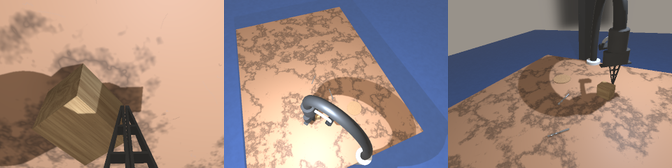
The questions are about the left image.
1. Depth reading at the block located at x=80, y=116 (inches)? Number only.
5.7
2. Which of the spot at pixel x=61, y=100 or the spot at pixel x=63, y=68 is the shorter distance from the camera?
spot at pixel x=61, y=100
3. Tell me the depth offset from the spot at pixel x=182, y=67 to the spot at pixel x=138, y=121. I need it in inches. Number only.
1.2
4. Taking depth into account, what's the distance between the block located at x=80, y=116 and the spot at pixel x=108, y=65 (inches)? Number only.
2.4
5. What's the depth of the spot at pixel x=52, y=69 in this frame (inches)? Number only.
7.3
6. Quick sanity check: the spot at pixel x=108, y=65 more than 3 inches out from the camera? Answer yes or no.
Yes.
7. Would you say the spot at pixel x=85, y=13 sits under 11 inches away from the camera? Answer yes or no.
Yes.
